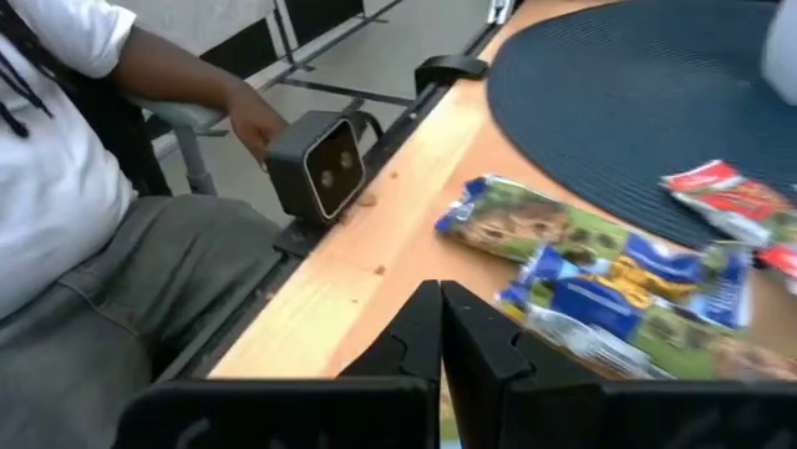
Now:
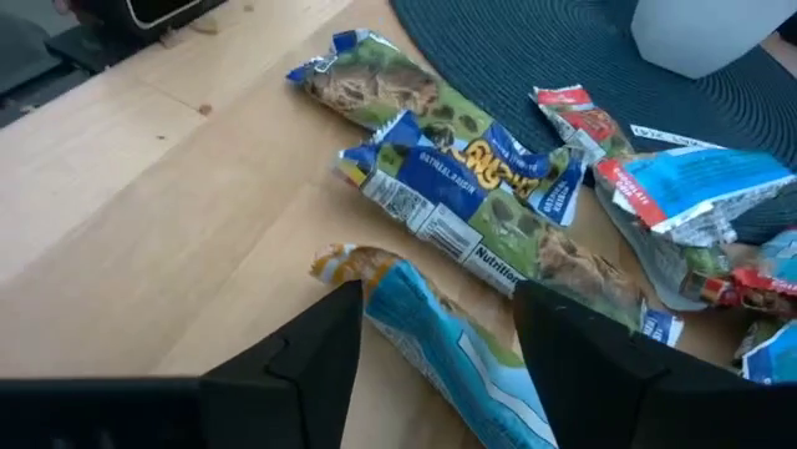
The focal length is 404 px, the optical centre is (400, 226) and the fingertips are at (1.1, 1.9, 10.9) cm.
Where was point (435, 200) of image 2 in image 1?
[591, 323]
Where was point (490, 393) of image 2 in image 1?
out of view
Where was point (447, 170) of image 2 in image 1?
[597, 296]
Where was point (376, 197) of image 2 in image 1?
[537, 328]
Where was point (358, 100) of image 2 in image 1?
[498, 238]
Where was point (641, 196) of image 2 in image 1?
out of view
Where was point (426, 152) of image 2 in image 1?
[573, 283]
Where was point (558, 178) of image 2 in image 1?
[720, 277]
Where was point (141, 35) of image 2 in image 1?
[328, 223]
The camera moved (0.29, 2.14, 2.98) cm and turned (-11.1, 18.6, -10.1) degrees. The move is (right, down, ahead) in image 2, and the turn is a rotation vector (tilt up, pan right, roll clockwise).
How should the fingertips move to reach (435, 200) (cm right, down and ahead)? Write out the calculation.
In image 1: (591, 323)
Lens distortion: small
Without the rotation = (591, 323) rotated by (11.1, -18.6, 10.1) degrees = (434, 255)
Parallax in y = 255 - 200 = 55 px
Pixels from centre = 255 - 226 = 29 px
Depth = (focal length × move down - pixels from centre × move ahead) / parallax = (404 × 2.14 - 29 × 2.98) / 55 = (864.56 - 86.42) / 55 = 778.14 / 55 = 14.1 cm
Right of the camera = (x - centre x) × depth / focal length = (435 - 400) × 14.1 / 404 = 1.2 cm
Down from the camera = (y - centre y) × depth / focal length = (200 - 226) × 14.1 / 404 = -0.9 cm
From the fingertips = (right, down, depth) - fingertips = (1.2, -0.9, 14.1) - (1.1, 1.9, 10.9) = (0.1, -2.8, 3.2) cm
Is that point where the fingertips would close? no
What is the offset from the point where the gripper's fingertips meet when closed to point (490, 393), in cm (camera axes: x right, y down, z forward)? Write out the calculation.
In image 1: out of view, so can't triangulate
Depth by eye ≈ 10.2 cm
Right of the camera = (x - centre x) × depth / focal length = (490 - 400) × 10.2 / 404 = 2.3 cm
Down from the camera = (y - centre y) × depth / focal length = (393 - 226) × 10.2 / 404 = 4.2 cm
From the fingertips = (right, down, depth) - fingertips = (2.3, 4.2, 10.2) - (1.1, 1.9, 10.9) = (1.2, 2.3, -0.7) cm
Is that point where the fingertips would close? no
